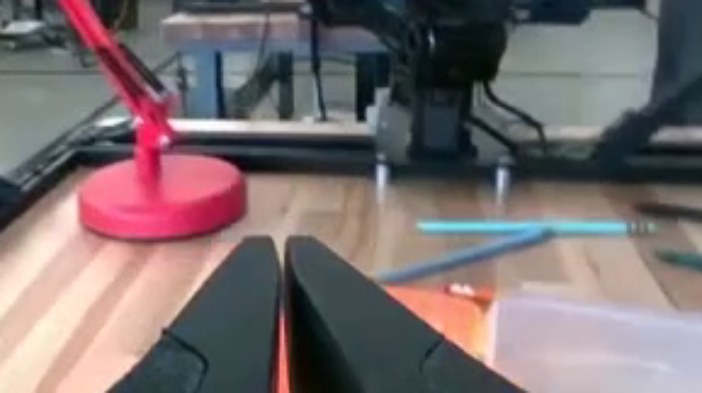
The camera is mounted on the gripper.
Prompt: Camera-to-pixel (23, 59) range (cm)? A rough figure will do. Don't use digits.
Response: five hundred one centimetres

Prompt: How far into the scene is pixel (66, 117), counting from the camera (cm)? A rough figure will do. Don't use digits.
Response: four hundred five centimetres

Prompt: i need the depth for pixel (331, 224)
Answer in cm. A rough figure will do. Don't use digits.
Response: sixty-six centimetres

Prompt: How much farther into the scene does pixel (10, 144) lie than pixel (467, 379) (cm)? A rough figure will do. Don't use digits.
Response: three hundred sixty-one centimetres

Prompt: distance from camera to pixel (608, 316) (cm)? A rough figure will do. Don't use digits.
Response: forty-six centimetres

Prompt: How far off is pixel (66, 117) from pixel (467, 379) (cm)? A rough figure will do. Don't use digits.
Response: four hundred twenty-nine centimetres

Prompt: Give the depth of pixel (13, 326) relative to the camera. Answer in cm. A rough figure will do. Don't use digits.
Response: fifty centimetres

